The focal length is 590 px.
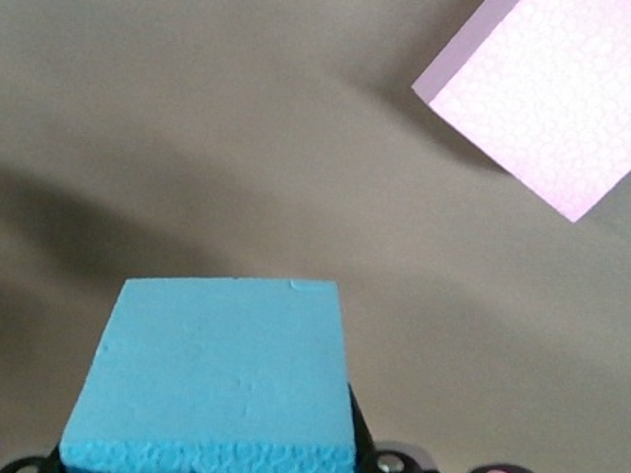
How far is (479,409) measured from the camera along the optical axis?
0.289 metres

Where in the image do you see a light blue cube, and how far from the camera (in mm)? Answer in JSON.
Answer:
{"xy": [212, 411], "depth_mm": 119}

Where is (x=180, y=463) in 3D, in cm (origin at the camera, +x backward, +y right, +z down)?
(-11.4, -2.6, 4.3)

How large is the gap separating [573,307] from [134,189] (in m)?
0.202

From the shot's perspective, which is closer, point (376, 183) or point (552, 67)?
point (552, 67)

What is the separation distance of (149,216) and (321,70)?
0.103 metres

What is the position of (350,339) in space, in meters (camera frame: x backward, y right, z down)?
(-0.282, 0.016, 0.048)

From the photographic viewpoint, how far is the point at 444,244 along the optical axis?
0.262m

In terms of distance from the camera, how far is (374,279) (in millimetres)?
270

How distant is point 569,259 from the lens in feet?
0.854

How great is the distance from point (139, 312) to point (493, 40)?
127mm

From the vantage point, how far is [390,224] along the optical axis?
0.855ft

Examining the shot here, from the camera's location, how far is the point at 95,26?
23.9cm

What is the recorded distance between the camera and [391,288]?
271 millimetres

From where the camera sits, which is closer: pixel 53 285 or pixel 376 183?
pixel 376 183

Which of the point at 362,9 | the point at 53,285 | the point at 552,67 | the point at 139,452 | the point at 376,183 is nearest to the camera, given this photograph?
the point at 139,452

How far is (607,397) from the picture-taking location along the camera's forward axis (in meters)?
0.282

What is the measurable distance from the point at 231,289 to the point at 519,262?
0.490ft
